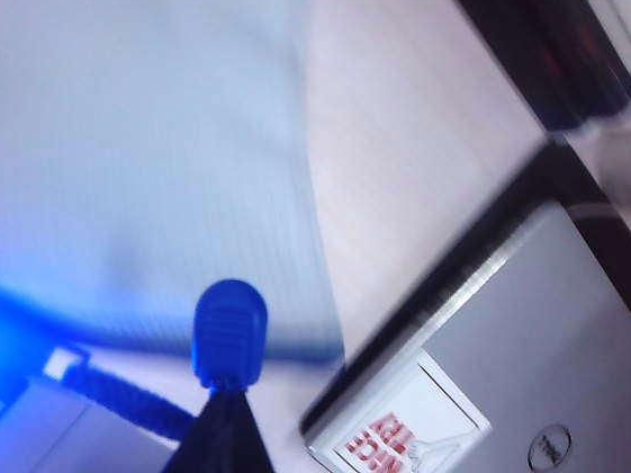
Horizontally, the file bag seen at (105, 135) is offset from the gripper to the left.
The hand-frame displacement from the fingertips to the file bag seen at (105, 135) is 3.3 in to the left, 1.0 in down and 6.9 in forward.
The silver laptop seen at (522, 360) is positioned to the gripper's right.
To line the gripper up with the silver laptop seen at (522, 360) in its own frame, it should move 6.7 in to the right and 7.6 in down.
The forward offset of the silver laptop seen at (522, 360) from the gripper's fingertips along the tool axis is 7.2 in.
